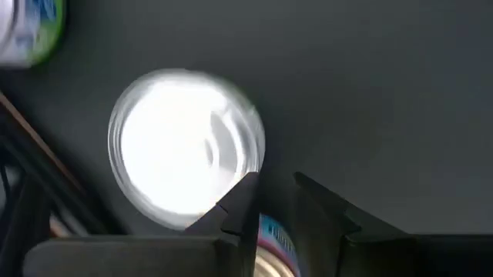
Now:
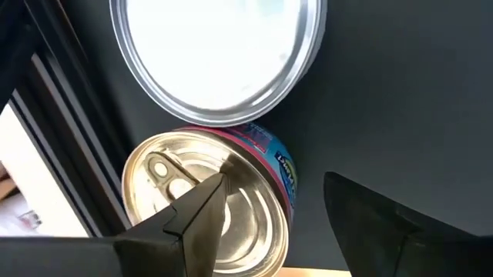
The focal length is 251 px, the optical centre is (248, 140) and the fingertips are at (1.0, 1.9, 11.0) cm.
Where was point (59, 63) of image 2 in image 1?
[72, 214]
